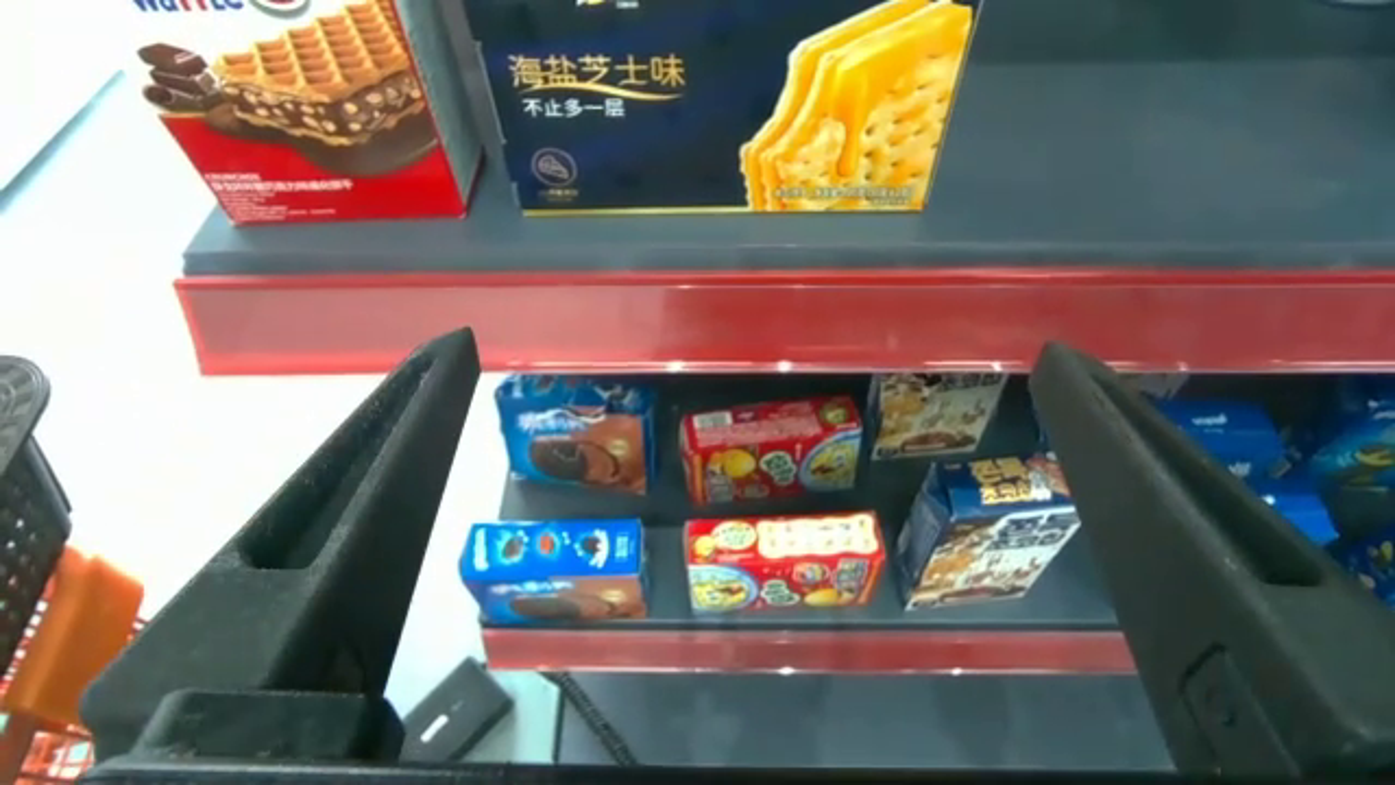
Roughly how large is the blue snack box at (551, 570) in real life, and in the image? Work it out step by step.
Physical size ≈ 13.3 cm
Endpoints: (460, 573), (641, 569)
Size in pixels = √((641 − 460)² + (573 − 569)²) = 181 px
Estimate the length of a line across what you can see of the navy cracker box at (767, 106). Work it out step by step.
Physical size ≈ 15.4 cm
Endpoints: (493, 106), (949, 106)
Size in pixels = 949 − 493 = 456 px
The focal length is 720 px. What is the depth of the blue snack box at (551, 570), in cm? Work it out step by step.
Distance = focal length × physical size / size in pixels = 720 × 13.3 / 181 = 52.9 cm
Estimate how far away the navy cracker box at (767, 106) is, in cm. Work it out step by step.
Distance = focal length × physical size / size in pixels = 720 × 15.4 / 456 = 24.3 cm
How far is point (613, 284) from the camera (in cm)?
26.0
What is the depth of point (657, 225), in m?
0.268
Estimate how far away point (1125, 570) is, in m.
0.100
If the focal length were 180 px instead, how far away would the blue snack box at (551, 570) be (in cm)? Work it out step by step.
Distance = focal length × physical size / size in pixels = 180 × 13.3 / 181 = 13.2 cm
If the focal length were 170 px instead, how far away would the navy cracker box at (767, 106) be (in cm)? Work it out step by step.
Distance = focal length × physical size / size in pixels = 170 × 15.4 / 456 = 5.7 cm
